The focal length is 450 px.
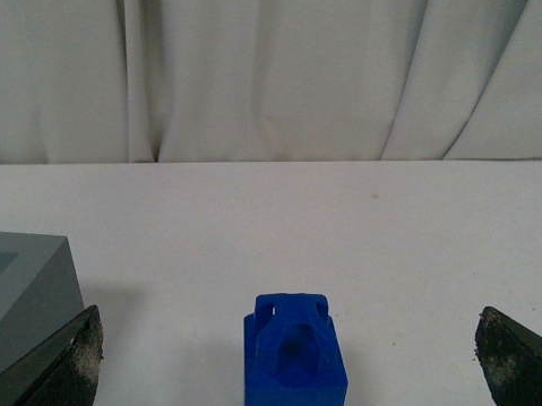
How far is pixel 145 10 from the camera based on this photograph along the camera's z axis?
0.46m

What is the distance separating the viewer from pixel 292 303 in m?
0.20

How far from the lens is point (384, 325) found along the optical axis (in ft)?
1.10

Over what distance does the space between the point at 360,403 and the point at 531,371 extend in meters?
0.21

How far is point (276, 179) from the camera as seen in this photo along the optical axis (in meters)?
0.54

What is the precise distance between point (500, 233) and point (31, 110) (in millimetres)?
528

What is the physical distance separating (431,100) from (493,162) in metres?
0.14

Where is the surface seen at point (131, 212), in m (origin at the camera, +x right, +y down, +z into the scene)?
(-0.144, 0.009, 0.460)

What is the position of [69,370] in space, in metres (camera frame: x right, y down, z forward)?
(-0.037, 0.031, 0.079)

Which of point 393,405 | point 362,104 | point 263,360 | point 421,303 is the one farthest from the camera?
point 362,104

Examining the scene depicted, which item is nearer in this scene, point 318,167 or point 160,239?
point 160,239

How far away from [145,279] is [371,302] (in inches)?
7.24

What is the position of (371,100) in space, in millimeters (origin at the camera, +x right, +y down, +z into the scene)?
(118, -121, 540)

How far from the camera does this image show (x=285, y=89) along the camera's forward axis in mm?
524

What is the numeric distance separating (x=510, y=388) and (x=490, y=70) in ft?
1.69

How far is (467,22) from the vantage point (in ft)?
1.61

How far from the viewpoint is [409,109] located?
0.54 metres

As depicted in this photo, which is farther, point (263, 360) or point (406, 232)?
point (406, 232)

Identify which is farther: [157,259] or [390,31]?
[390,31]

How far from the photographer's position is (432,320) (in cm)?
34.2

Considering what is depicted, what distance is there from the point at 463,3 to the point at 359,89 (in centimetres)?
13.1

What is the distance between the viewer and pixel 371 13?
0.48 metres

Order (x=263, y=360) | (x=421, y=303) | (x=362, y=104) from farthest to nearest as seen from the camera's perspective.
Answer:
(x=362, y=104) > (x=421, y=303) > (x=263, y=360)
